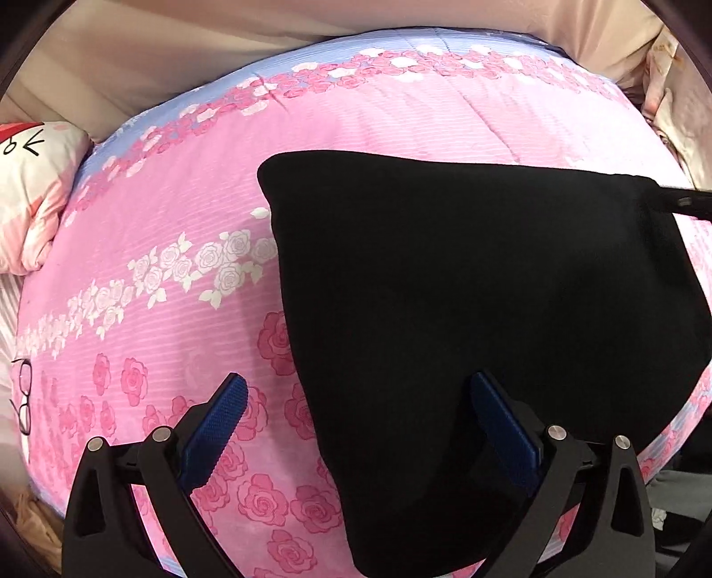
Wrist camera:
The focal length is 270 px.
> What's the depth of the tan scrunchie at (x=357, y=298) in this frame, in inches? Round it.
Not found
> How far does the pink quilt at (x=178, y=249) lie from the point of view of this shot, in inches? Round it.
7
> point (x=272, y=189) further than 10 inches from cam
No
